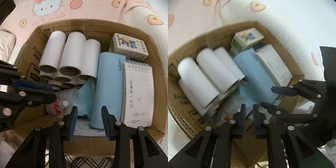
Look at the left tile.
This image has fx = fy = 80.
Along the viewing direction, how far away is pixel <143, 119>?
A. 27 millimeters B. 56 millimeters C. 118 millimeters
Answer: C
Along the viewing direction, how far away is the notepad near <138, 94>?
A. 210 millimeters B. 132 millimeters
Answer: B
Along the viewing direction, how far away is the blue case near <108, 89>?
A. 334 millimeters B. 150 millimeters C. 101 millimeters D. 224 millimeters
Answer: B
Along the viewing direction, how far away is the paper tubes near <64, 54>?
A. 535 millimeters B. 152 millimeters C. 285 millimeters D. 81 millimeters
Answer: B
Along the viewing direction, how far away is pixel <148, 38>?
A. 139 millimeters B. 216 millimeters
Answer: A
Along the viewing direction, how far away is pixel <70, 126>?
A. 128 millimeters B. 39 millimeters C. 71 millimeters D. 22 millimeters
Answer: C
